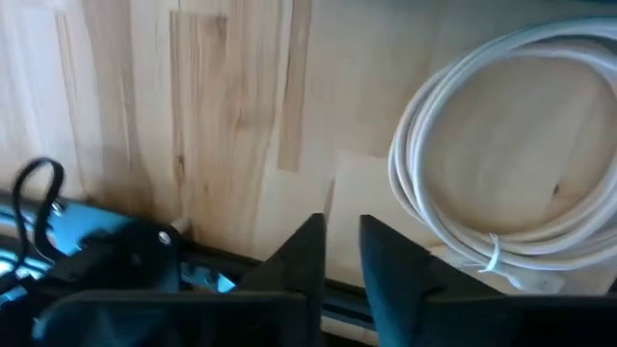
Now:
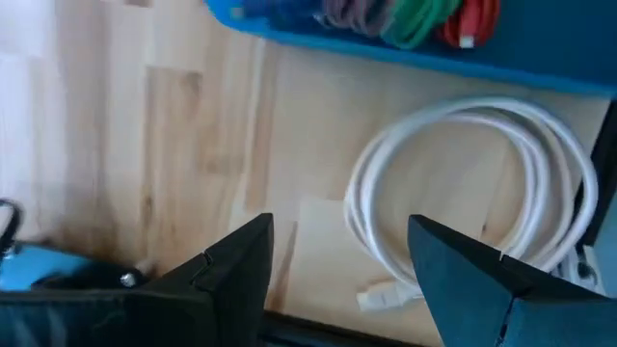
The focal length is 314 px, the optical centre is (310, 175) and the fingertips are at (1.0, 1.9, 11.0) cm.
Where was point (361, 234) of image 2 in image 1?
[407, 196]
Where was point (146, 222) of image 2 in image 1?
[179, 180]
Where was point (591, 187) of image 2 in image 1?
out of view
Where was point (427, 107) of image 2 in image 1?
[494, 39]
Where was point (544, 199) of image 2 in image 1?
out of view
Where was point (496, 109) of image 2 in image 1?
[589, 38]
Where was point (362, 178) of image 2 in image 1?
[410, 133]
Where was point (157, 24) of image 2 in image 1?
out of view
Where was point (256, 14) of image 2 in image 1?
out of view
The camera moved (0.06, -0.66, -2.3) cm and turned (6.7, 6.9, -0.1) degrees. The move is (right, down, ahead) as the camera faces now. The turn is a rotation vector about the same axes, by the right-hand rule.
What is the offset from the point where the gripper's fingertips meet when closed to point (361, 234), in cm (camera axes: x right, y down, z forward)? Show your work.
In image 1: (407, 196)
Lens distortion: small
Corrected for the turn = (407, 196) rotated by (-6.7, -6.9, 0.1) degrees = (368, 232)
Disparity in x = 368 − 361 = 7 px, too small to triangulate
Depth by eye ≈ 23.0 cm
Right of the camera = (x − centre x) × depth ÷ focal length = (361 − 310) × 23.0 ÷ 314 = 3.7 cm
Down from the camera = (y − centre y) × depth ÷ focal length = (234 − 175) × 23.0 ÷ 314 = 4.3 cm
From the fingertips = (right, down, depth) − fingertips = (3.7, 4.3, 23.0) − (1.0, 1.9, 11.0) = (2.7, 2.4, 12.0) cm
Between the fingers? no
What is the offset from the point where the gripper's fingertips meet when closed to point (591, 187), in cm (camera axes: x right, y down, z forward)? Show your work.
In image 1: out of view, so can't triangulate
Depth by eye ≈ 19.5 cm
Right of the camera ≈ 17.8 cm
Down from the camera ≈ 0.7 cm
From the fingertips = (right, down, depth) − fingertips = (17.8, 0.7, 19.5) − (1.0, 1.9, 11.0) = (16.8, -1.2, 8.5) cm
Between the fingers? no
